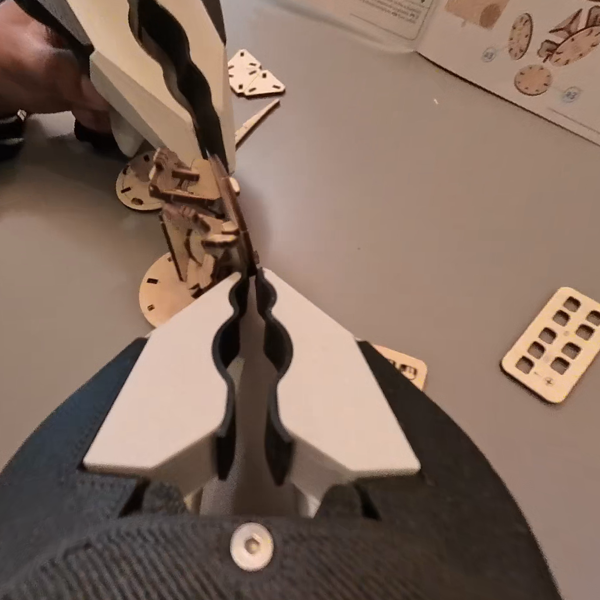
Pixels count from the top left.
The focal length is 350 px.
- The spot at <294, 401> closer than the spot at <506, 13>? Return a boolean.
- True
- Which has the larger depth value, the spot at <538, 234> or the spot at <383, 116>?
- The spot at <383, 116>
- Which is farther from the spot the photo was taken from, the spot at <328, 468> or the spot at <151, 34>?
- The spot at <151, 34>
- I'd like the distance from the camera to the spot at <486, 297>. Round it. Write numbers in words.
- Eighteen centimetres
